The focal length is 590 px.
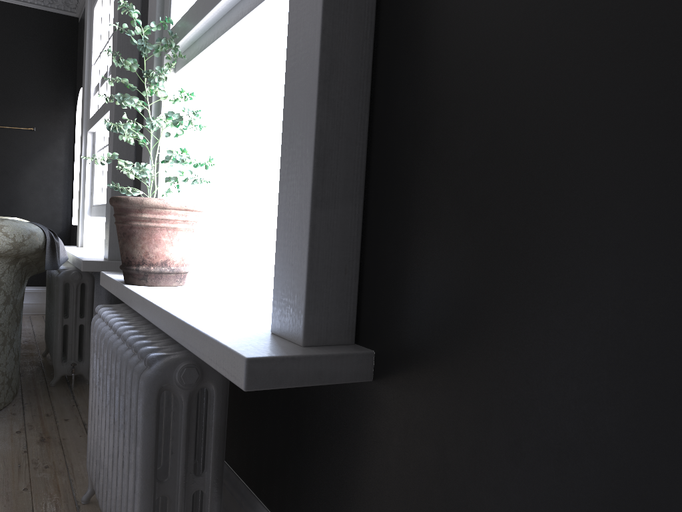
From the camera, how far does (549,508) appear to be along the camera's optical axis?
871 mm

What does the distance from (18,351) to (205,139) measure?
2070 mm

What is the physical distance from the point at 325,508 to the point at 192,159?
188cm

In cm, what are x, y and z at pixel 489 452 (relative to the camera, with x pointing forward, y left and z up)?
(98, -25, -31)

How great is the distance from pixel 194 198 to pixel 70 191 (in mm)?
4983

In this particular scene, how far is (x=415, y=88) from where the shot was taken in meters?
1.18

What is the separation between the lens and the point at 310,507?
5.02 feet

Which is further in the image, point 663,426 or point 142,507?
point 142,507

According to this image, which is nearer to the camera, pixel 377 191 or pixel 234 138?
pixel 377 191

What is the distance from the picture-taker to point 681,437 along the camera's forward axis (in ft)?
2.31

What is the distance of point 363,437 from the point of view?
132 centimetres

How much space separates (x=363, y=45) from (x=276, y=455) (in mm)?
1144

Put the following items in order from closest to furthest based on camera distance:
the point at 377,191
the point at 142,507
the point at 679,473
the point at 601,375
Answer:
the point at 679,473, the point at 601,375, the point at 377,191, the point at 142,507

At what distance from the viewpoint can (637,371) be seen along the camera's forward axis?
0.76 metres

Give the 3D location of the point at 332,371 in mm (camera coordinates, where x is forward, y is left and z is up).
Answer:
(1239, 19, -218)

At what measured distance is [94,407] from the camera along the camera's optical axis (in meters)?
2.24

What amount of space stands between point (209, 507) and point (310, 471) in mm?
337

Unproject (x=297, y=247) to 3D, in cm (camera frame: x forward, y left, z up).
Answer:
(132, 10, 5)

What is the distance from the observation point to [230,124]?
2894 millimetres

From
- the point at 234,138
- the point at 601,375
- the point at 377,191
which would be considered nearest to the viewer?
the point at 601,375

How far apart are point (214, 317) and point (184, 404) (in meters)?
0.25

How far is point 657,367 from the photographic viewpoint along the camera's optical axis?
0.73 meters

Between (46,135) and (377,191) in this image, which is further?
(46,135)
